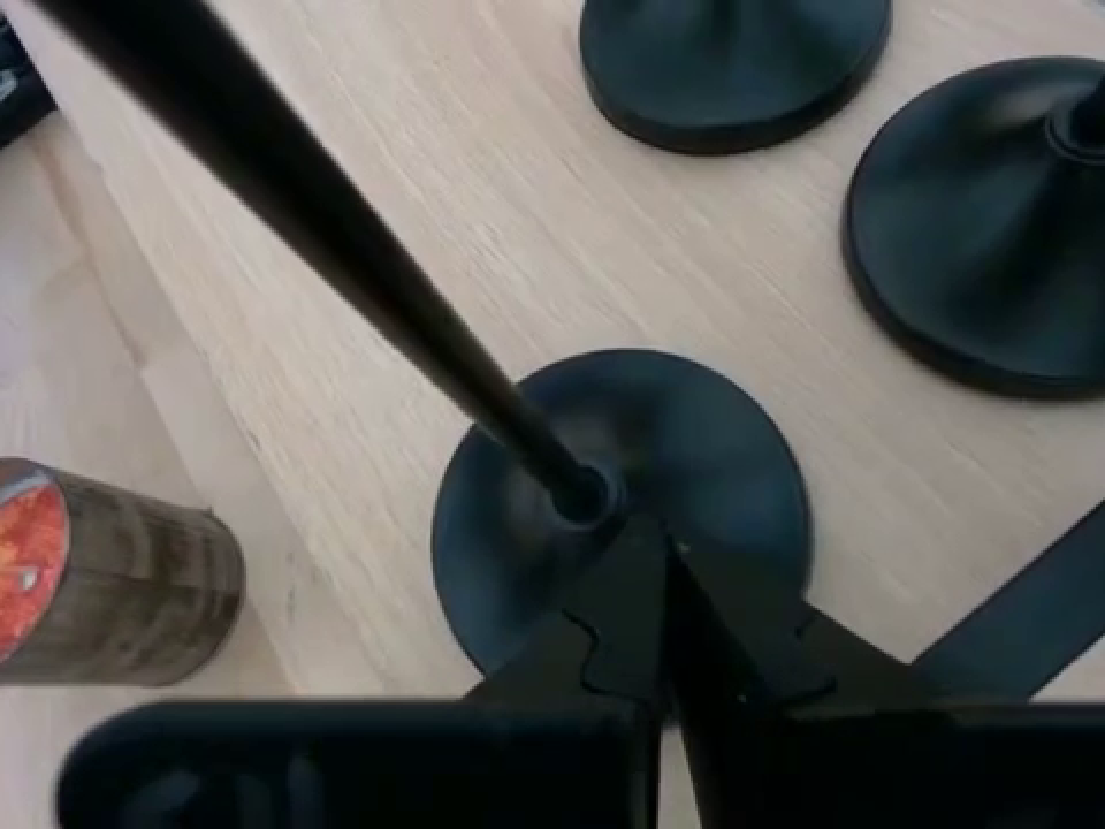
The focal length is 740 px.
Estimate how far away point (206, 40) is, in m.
0.037
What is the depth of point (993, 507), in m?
0.124
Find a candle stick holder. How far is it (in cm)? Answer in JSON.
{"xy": [1057, 233], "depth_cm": 11.9}
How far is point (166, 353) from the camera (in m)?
0.370
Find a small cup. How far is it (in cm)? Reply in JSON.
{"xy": [65, 579], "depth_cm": 23.6}
